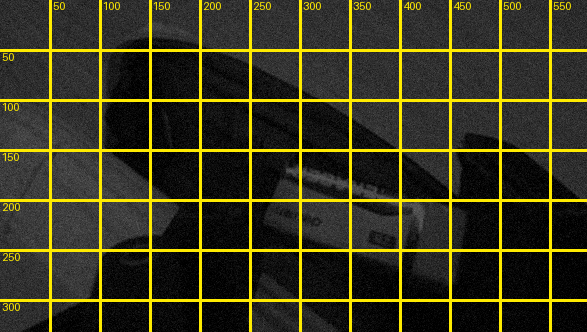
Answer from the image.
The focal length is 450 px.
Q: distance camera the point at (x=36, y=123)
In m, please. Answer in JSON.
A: {"value_m": 0.126}
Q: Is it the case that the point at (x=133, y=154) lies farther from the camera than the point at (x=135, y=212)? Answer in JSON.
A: {"value": true}
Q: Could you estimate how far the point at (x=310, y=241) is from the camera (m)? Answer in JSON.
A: {"value_m": 0.090}
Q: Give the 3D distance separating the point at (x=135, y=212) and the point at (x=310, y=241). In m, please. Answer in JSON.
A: {"value_m": 0.046}
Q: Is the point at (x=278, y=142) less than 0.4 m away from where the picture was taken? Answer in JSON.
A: {"value": true}
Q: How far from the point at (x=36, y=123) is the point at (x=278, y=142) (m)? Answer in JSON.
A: {"value_m": 0.068}
